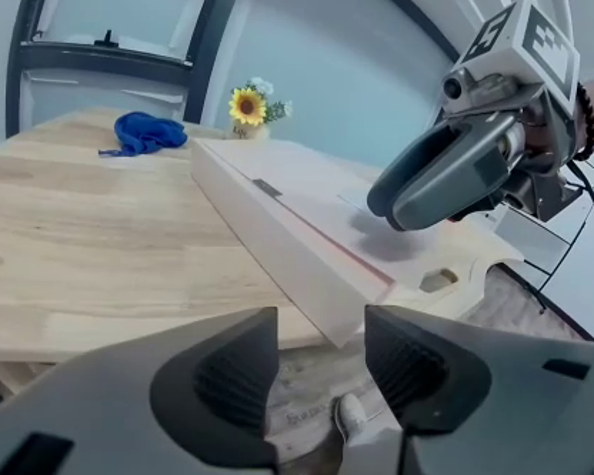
1. which of point [341, 308] and point [270, 106] does the camera see from farther away
Point [270, 106]
2. I need to know which of point [407, 127] and point [316, 260] is farther from the camera.
Point [407, 127]
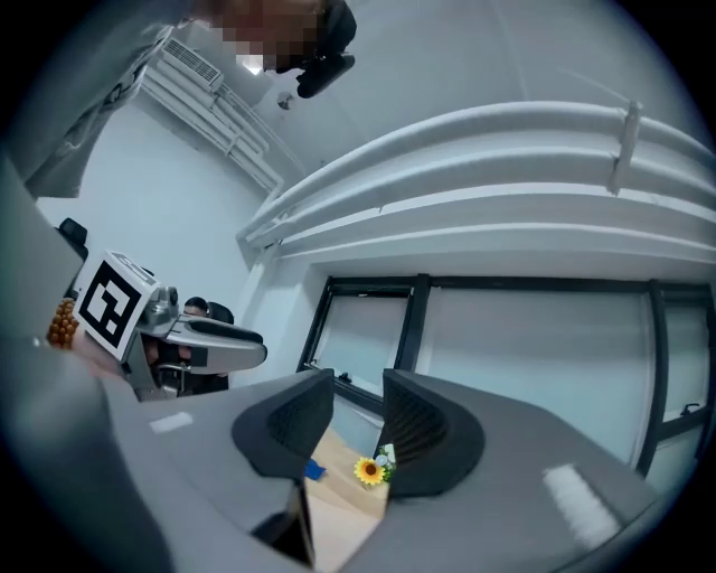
3. which of point [405, 270] and point [313, 330] does the camera see from farther away
Point [313, 330]
4. I need to know which of point [360, 310] and point [375, 146] is farther from the camera.
Point [360, 310]
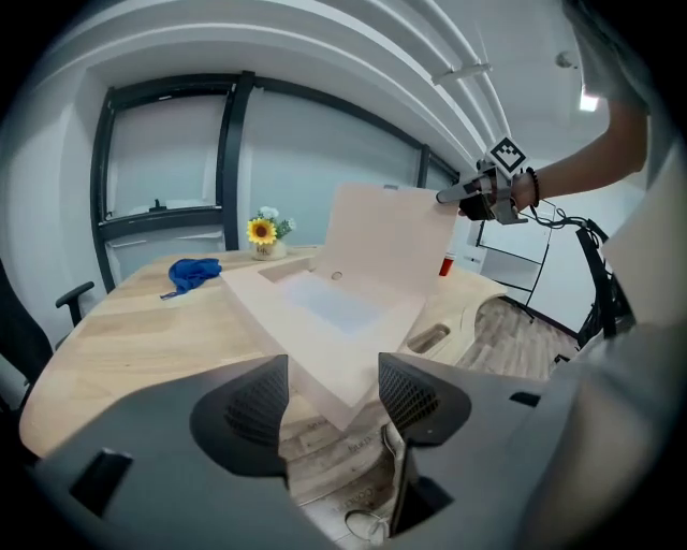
5. which of point [244, 264] and point [309, 358] does the camera see from farther away
Point [244, 264]
6. I need to know which of point [278, 139] and point [398, 407] is farther from the camera.
Point [278, 139]
